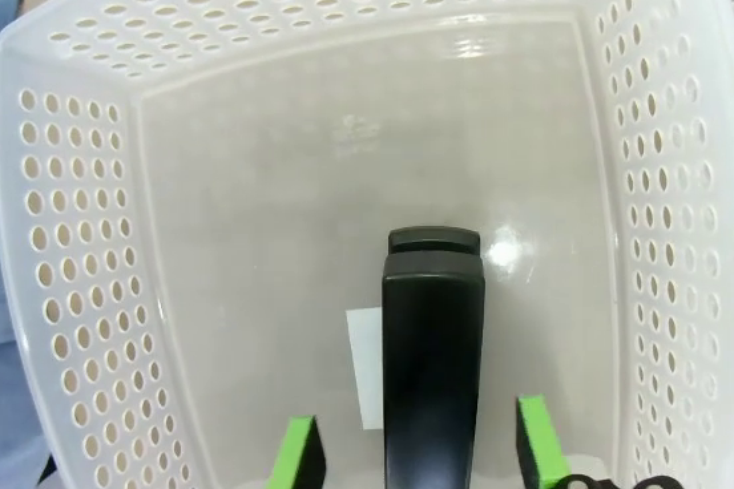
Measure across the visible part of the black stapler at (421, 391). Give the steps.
Physical size ≈ 2.8 cm
Edges: (383, 391), (478, 391)
Size in pixels = 478 − 383 = 95 px
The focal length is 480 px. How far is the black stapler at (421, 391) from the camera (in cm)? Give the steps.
Distance = focal length × physical size ÷ size in pixels = 480 × 2.8 ÷ 95 = 14.1 cm
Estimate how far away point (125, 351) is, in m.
0.163
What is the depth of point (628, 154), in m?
0.155
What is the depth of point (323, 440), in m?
0.194
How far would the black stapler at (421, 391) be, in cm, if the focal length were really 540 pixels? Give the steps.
Distance = focal length × physical size ÷ size in pixels = 540 × 2.8 ÷ 95 = 15.9 cm
